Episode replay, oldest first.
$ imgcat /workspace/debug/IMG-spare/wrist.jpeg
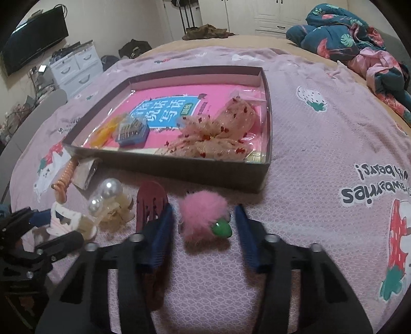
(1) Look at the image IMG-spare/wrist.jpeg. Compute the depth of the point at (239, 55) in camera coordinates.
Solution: about 38.6 centimetres
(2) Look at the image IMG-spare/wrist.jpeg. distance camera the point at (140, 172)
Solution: about 16.0 centimetres
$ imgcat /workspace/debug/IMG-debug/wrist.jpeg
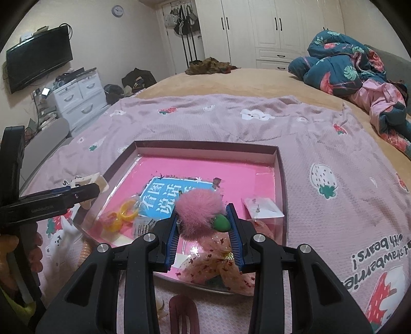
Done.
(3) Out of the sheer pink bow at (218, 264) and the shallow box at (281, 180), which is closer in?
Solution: the sheer pink bow
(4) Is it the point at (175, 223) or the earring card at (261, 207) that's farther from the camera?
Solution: the earring card at (261, 207)
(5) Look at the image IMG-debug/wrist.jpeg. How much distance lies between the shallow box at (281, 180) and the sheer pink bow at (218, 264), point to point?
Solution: about 14.5 centimetres
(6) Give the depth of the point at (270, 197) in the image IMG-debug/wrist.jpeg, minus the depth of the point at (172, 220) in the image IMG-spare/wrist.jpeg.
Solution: 10.2 centimetres
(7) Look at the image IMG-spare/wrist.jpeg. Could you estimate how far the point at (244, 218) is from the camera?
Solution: about 9.7 centimetres
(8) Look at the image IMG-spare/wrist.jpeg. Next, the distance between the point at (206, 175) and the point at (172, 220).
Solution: about 4.7 centimetres
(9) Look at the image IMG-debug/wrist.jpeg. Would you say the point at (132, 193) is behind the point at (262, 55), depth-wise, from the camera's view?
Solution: no
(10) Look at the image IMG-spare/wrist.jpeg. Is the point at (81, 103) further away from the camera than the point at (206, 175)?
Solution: yes
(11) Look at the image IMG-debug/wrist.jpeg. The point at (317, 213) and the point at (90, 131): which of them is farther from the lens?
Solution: the point at (90, 131)
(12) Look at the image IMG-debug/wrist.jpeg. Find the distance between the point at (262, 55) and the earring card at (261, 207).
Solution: about 254.4 centimetres
